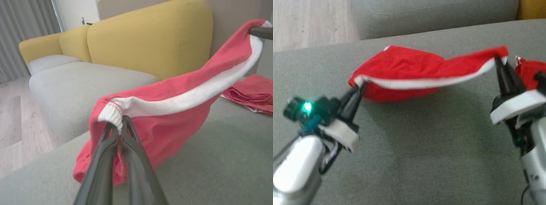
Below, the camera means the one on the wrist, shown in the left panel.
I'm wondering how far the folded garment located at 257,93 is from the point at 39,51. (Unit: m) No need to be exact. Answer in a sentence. The point at 39,51 and the folded garment located at 257,93 sit about 2.74 metres from each other.
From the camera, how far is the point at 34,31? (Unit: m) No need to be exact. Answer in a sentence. The camera sees the point at 34,31 at a depth of 2.61 metres.
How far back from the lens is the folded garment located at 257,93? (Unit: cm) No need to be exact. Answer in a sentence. Along the camera's viewing axis, the folded garment located at 257,93 is 35 centimetres out.
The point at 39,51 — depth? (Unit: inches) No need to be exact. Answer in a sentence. In camera coordinates, the point at 39,51 has a depth of 85 inches.
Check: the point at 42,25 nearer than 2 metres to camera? no
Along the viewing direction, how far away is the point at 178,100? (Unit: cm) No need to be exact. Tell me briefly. The point at 178,100 is at a depth of 14 centimetres.
